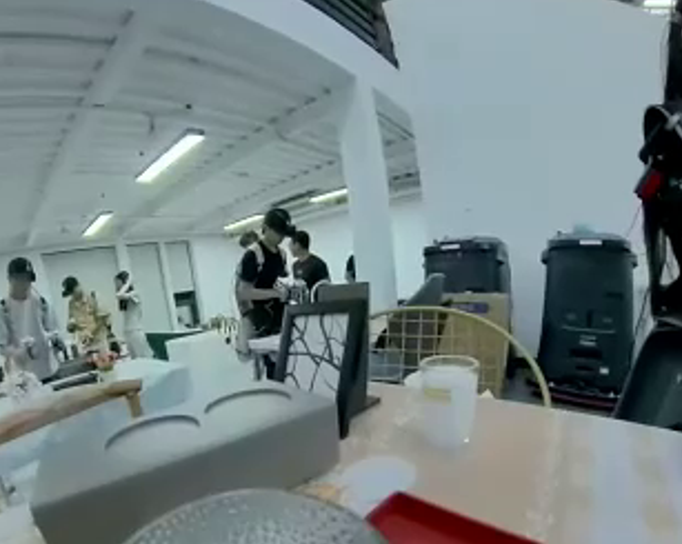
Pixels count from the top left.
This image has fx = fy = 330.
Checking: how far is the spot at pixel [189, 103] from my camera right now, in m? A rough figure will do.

2.73 m.

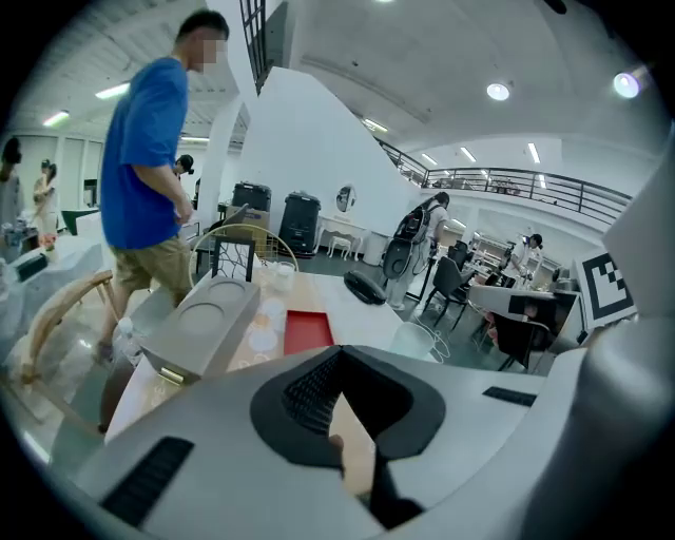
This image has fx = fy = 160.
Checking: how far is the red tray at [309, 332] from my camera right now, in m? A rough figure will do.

0.34 m.

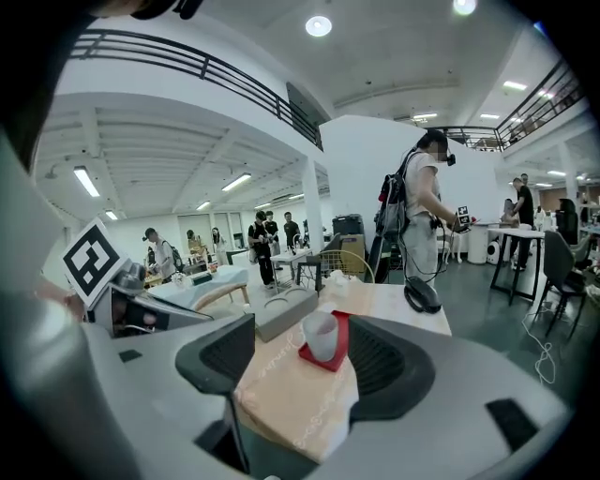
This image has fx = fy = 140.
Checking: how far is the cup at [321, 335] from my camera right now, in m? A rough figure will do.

0.24 m.

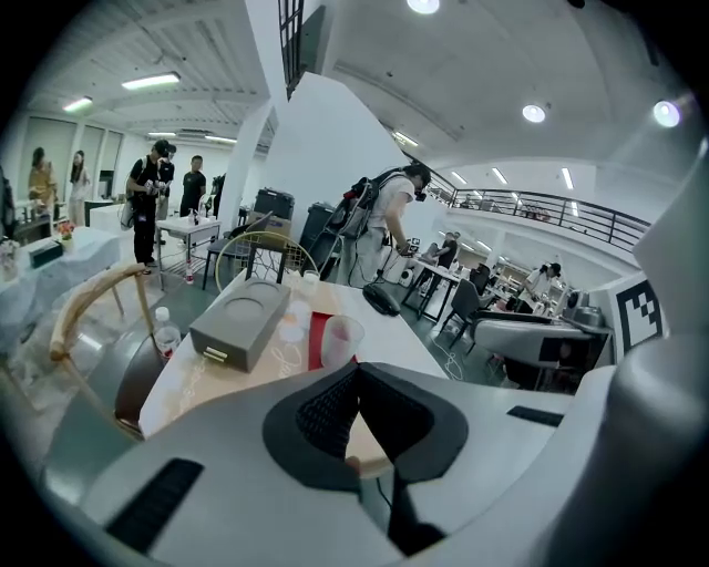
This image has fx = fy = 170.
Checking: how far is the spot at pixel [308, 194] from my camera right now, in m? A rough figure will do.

2.67 m.

